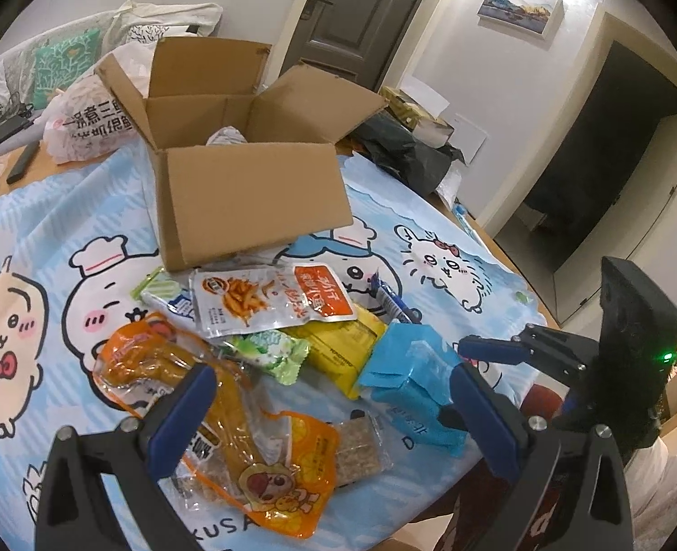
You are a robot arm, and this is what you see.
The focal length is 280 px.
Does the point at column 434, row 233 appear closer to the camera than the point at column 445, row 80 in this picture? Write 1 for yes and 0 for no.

1

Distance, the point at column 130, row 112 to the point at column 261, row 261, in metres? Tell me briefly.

Just about 0.176m.

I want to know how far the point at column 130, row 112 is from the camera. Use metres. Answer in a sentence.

It's about 0.104m away.

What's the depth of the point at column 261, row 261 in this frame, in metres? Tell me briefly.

Looks like 0.253m.

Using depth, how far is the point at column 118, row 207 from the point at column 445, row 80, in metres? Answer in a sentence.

They're about 2.141m apart.

